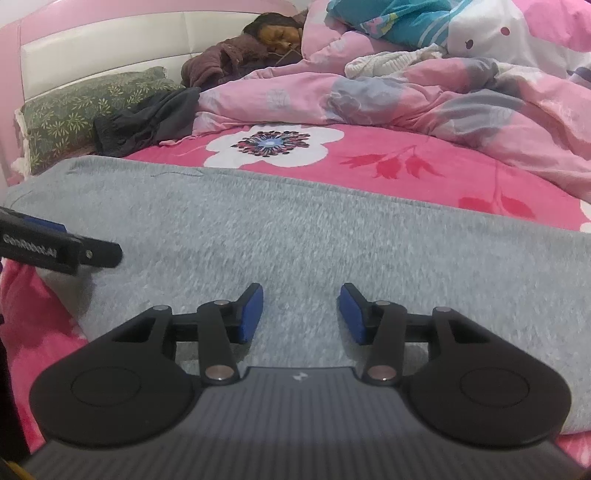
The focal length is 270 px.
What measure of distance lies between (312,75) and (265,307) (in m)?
0.516

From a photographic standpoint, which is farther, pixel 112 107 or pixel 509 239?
pixel 112 107

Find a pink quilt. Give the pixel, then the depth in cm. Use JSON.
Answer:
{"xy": [406, 92], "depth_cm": 47.9}

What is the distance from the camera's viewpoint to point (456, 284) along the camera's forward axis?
0.155m

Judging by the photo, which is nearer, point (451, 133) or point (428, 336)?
point (428, 336)

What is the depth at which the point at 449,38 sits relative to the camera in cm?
42.6

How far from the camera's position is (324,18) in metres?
0.668

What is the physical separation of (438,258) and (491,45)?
534 millimetres

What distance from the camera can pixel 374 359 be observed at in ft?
0.204

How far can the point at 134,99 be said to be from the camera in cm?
52.3

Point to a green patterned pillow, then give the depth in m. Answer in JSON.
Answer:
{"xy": [78, 111], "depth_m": 0.423}

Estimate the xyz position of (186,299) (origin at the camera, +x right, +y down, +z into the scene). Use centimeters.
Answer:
(-6.9, 4.3, 15.1)

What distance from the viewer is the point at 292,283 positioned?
16.4 cm

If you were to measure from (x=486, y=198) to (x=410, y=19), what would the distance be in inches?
20.51

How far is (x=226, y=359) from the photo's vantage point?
6.2cm

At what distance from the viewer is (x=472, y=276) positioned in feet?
0.518

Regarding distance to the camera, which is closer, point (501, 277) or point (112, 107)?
point (501, 277)

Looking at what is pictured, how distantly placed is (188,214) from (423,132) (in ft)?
1.515

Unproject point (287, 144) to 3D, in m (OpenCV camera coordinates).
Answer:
(-0.023, -0.140, 0.445)
